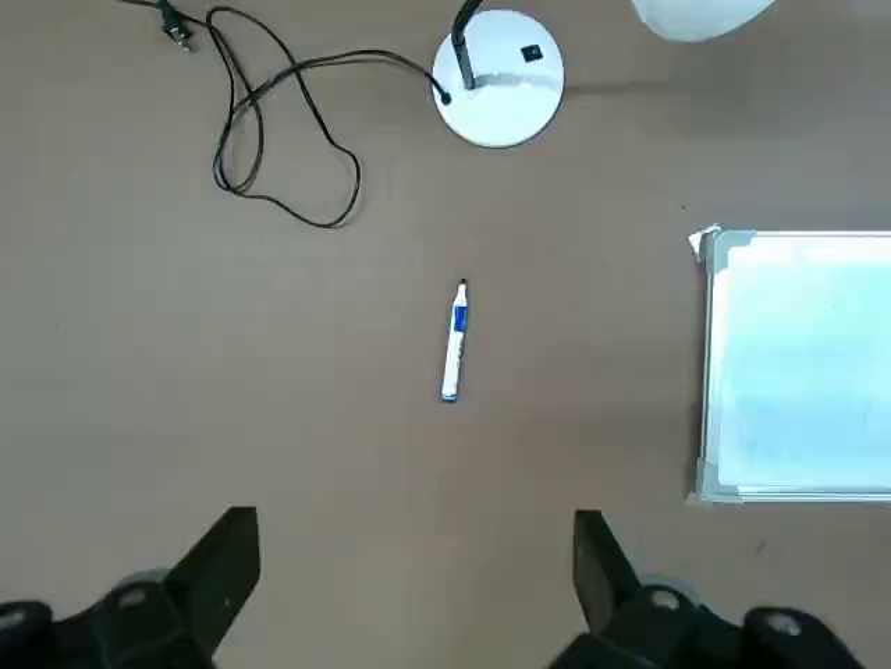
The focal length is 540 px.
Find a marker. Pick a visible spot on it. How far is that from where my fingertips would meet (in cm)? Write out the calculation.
Where the fingertips would meet: at (419, 517), depth ~ 15.6 cm
Marker: at (454, 342), depth ~ 59.4 cm
Ahead = object depth - fingertip depth = 59.4 - 15.6 = 43.8 cm
Right of the fingertips ~ 1.6 cm
Down from the fingertips ~ -5.1 cm
Straight-line distance = sqrt(ahead**2 + right**2 + down**2) = sqrt(43.8**2 + 1.6**2 + (-5.1)**2) = 44.1 cm
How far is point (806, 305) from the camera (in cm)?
57.6
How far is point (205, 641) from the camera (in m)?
0.112
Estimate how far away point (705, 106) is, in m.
0.574
